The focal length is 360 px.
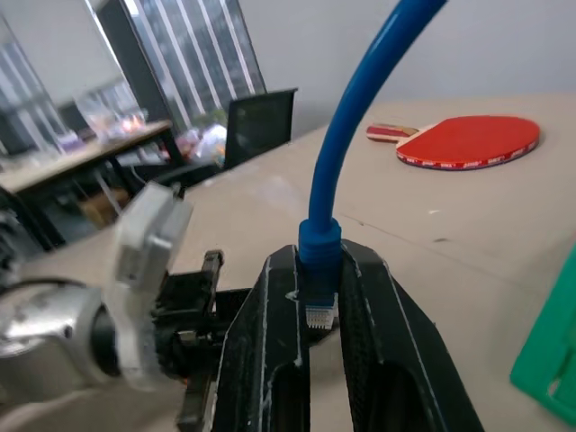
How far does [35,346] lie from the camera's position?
0.604 ft

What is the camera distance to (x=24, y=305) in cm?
20.7

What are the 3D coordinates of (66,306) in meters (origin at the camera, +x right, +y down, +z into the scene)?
(-0.123, 0.051, 0.198)

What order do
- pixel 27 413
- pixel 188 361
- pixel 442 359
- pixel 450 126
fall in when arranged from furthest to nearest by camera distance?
pixel 450 126 > pixel 27 413 > pixel 188 361 > pixel 442 359

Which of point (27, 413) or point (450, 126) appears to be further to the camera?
point (450, 126)

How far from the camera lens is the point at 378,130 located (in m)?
0.569

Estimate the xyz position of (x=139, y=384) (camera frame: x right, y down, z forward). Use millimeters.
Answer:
(-73, 86, 179)

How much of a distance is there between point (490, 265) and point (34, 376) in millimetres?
300

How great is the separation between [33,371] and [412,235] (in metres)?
0.292

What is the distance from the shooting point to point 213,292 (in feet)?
0.690

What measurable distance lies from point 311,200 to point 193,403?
0.474 ft

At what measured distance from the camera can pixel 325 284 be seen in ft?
0.289

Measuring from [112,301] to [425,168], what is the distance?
38.4 cm

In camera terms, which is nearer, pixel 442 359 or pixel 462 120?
pixel 442 359

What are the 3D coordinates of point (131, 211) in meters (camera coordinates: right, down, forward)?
(-0.069, -0.002, 0.160)

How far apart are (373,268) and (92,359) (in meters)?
0.182

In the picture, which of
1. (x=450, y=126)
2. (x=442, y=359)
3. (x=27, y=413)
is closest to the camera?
(x=442, y=359)

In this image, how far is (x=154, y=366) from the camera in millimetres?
179

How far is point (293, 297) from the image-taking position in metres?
0.070

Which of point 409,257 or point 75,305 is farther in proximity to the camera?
point 409,257

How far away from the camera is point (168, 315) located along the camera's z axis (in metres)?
0.186

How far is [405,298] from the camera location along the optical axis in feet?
0.229
